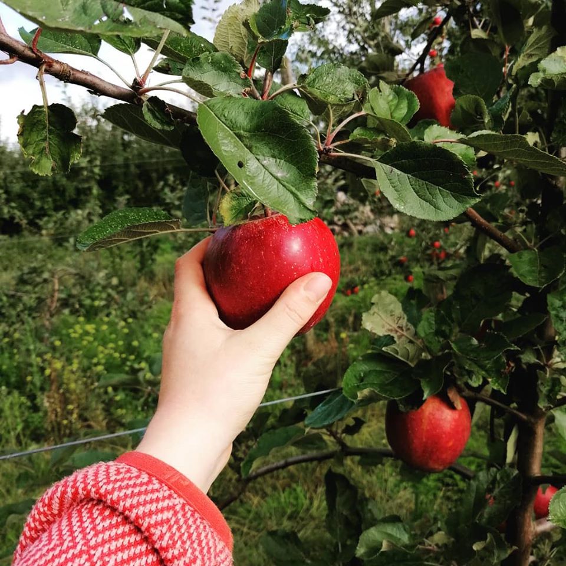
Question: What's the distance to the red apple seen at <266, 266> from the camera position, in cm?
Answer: around 50.2 centimetres

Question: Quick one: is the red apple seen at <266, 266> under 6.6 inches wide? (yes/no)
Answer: yes

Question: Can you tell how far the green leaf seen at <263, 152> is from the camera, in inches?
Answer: around 15.7 inches

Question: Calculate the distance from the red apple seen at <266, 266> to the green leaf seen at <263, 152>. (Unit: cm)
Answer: around 11.6 centimetres

